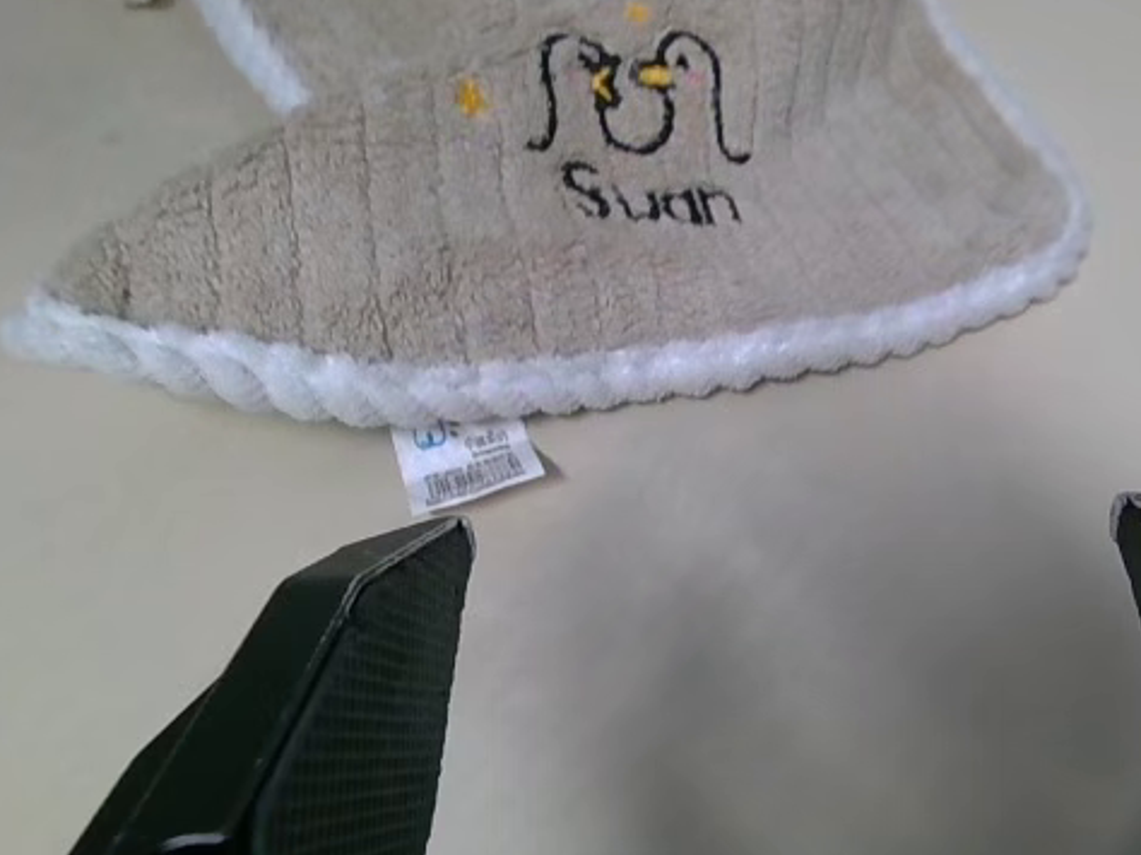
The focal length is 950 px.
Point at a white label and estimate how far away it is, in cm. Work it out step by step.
Position in the image: (451, 463)
Endpoints: (403, 474), (528, 438)
Apparent size = sqrt((528 - 403)**2 + (474 - 438)**2) = 130 px
Real size ~ 2.3 cm
Distance from the camera = focal length * real size / apparent size = 950 * 2.3 / 130 = 16.8 cm
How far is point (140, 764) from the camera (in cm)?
6.0
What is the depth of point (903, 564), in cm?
16.6
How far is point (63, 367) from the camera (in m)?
0.169
